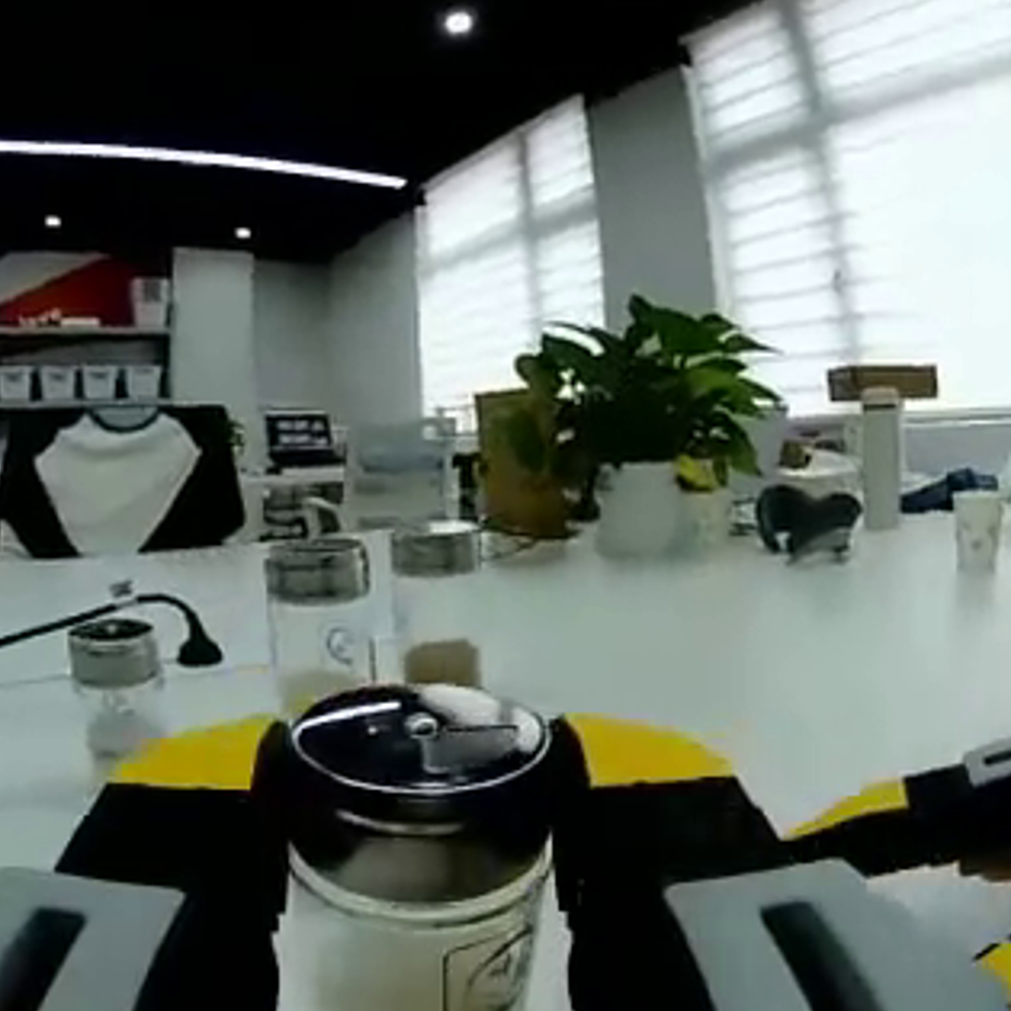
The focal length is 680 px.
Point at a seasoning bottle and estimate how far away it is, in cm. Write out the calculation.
Location: (322, 608)
Opposite edges: (269, 632), (374, 619)
Span in pixels = √((374 - 269)² + (632 - 619)²) = 106 px
True span ≈ 5.4 cm
Depth = focal length · true span / span in pixels = 680 · 5.4 / 106 = 34.6 cm
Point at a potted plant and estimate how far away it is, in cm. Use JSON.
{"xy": [649, 396], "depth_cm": 87.2}
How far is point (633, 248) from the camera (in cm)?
287.3
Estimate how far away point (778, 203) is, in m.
2.255
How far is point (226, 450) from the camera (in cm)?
117.4
